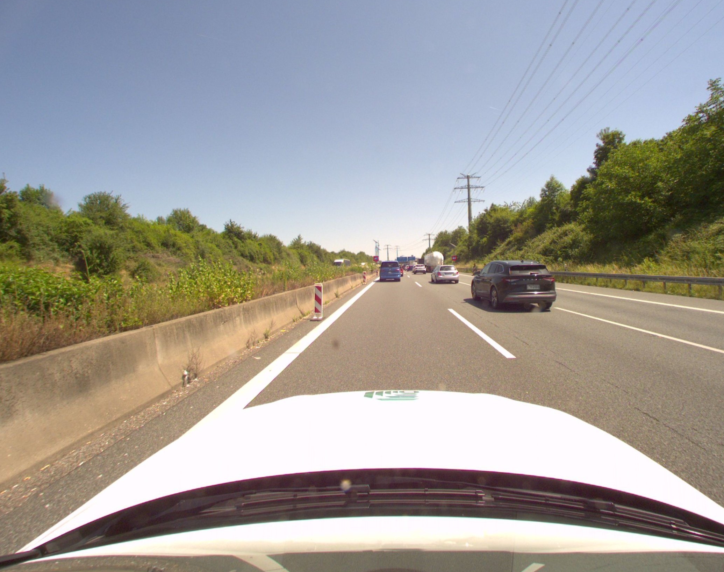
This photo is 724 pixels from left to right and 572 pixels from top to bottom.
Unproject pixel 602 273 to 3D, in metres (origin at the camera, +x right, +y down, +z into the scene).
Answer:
(14.73, -0.78, 19.67)

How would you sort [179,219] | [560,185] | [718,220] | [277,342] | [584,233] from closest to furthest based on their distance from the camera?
[277,342] < [718,220] < [584,233] < [560,185] < [179,219]

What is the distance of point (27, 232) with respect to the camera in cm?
2710

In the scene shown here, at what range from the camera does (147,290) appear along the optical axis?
17.5 ft

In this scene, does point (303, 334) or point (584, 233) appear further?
point (584, 233)

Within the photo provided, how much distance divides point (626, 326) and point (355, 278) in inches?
757

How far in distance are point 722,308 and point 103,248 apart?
38485mm

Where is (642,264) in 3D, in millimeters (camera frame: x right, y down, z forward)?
(14744, -1095, 16701)

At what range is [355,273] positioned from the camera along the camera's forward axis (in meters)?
27.2

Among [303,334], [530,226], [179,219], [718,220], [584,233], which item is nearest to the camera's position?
[303,334]

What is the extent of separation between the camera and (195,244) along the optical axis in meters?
48.2

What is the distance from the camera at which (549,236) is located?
119ft

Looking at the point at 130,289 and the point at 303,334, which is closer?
the point at 130,289

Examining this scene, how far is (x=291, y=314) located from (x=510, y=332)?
5.62 meters

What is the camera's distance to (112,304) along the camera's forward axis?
430 cm

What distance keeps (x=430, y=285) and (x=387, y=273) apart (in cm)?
693

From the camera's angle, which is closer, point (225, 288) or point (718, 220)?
point (225, 288)

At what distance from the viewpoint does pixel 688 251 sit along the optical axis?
57.2ft

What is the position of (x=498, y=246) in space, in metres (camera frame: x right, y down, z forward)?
(25.05, -7.19, 59.89)

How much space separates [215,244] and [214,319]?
54.0 metres

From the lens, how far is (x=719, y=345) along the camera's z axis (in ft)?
18.0

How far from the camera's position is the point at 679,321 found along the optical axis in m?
7.74

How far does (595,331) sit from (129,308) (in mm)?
8230
